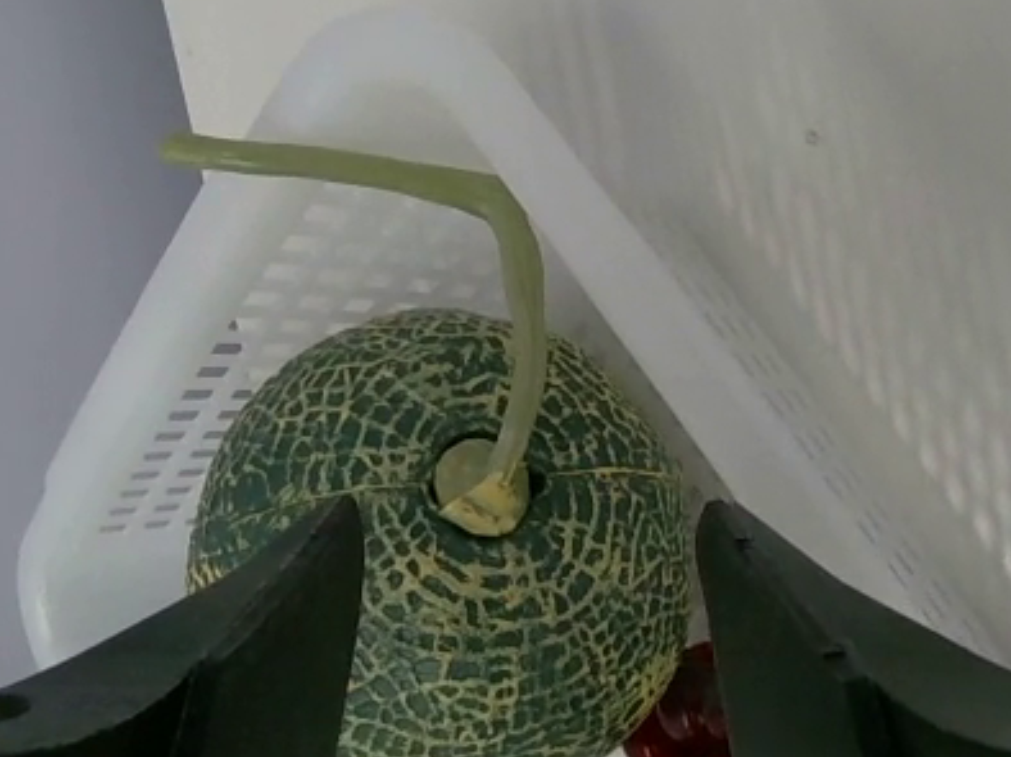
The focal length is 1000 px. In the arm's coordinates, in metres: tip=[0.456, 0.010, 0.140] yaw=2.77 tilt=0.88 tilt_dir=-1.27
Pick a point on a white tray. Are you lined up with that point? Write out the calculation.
White tray: at (373, 60)
Spot straight below the gripper: (850, 391)
Error right in the picture ≈ -0.061 m
Error up in the picture ≈ 0.073 m
Picture right, in the arm's axes = (cos(yaw), sin(yaw)) = (cos(2.77), sin(2.77)) = (-0.932, 0.363)
Picture up, in the arm's axes = (-sin(yaw), cos(yaw)) = (-0.363, -0.932)
Move = error right * picture right + error up * picture up = -0.061 * (-0.932, 0.363) + 0.073 * (-0.363, -0.932) = (0.030, -0.090) m
Target = tip + move = (0.456, 0.010) + (0.030, -0.090) = (0.486, -0.080) m
Length of the move = sqrt(0.030^2 + (-0.090)^2) = 0.095 m
Lined up (within 0.02 m)? 0.095 >= 0.02, so no
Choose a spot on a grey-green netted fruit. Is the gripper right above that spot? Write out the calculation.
Grey-green netted fruit: at (460, 624)
Spot straight below the gripper: (850, 391)
Error right in the picture ≈ -0.033 m
Error up in the picture ≈ -0.032 m
Picture right, in the arm's axes = (cos(yaw), sin(yaw)) = (cos(2.77), sin(2.77)) = (-0.932, 0.363)
Picture up, in the arm's axes = (-sin(yaw), cos(yaw)) = (-0.363, -0.932)
Move = error right * picture right + error up * picture up = -0.033 * (-0.932, 0.363) + (-0.032) * (-0.363, -0.932) = (0.042, 0.018) m
Target = tip + move = (0.456, 0.010) + (0.042, 0.018) = (0.498, 0.028) m
Length of the move = sqrt(0.042^2 + 0.018^2) = 0.046 m
Lined up (within 0.02 m)? 0.046 >= 0.02, so no
